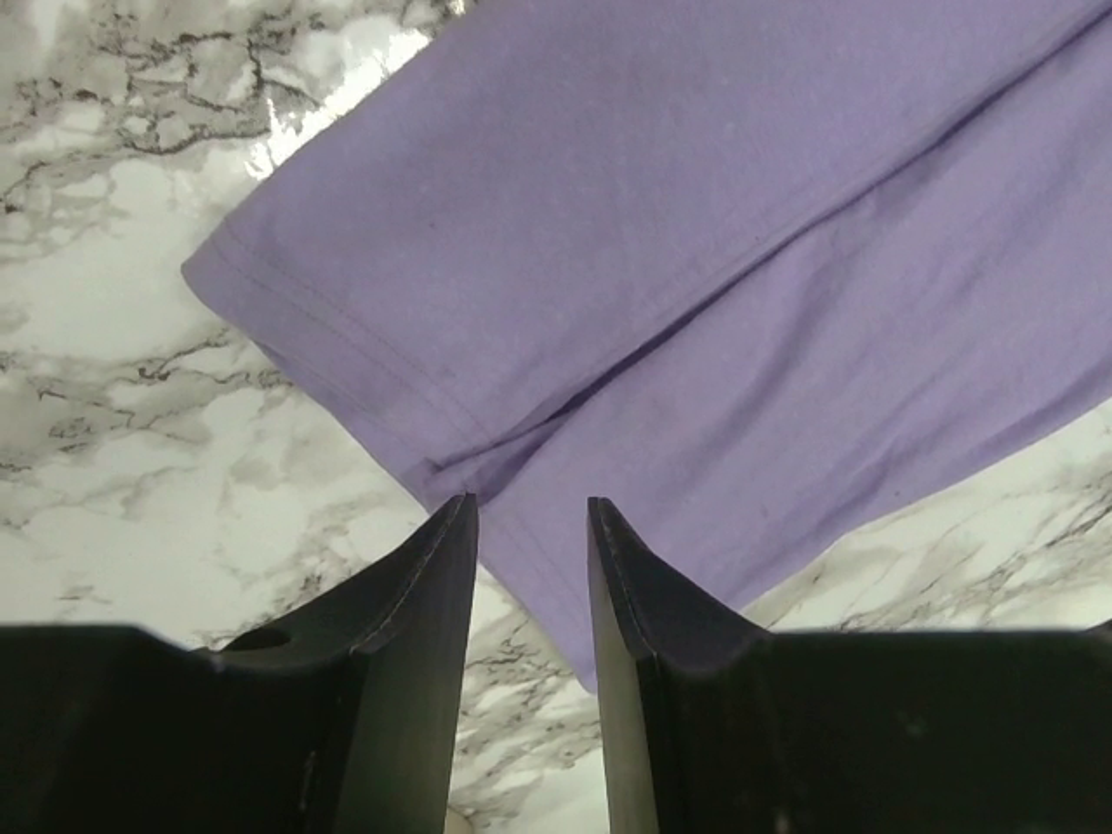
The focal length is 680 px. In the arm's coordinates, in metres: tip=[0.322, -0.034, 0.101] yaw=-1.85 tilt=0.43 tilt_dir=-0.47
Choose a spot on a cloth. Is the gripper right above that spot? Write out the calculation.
Cloth: at (747, 270)
Going straight down, the gripper lands at: (519, 372)
Offset right in the image ≈ 0.073 m
Offset up in the image ≈ 0.032 m
Image right, in the arm's axes = (cos(yaw), sin(yaw)) = (cos(-1.85), sin(-1.85)) = (-0.276, -0.961)
Image up, in the arm's axes = (-sin(yaw), cos(yaw)) = (0.961, -0.276)
Move = offset right * image right + offset up * image up = 0.073 * (-0.276, -0.961) + 0.032 * (0.961, -0.276) = (0.011, -0.079) m
Target = tip + move = (0.322, -0.034) + (0.011, -0.079) = (0.333, -0.113) m
Length of the move = sqrt(0.011^2 + (-0.079)^2) = 0.080 m
Lined up (within 0.02 m)? 0.080 >= 0.02, so no
